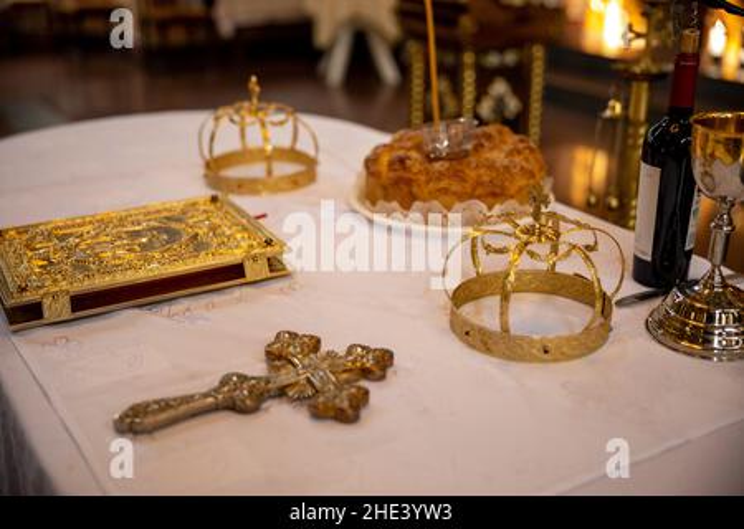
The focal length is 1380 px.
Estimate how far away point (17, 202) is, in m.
1.951
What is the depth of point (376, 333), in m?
1.507
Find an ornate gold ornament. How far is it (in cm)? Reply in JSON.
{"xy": [280, 381], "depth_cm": 138.1}
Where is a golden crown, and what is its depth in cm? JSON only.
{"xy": [539, 281], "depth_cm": 157.3}
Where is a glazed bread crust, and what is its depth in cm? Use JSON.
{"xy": [455, 177], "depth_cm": 179.0}
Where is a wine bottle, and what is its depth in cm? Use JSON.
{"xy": [670, 182], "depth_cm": 153.5}
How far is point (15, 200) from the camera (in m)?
1.959
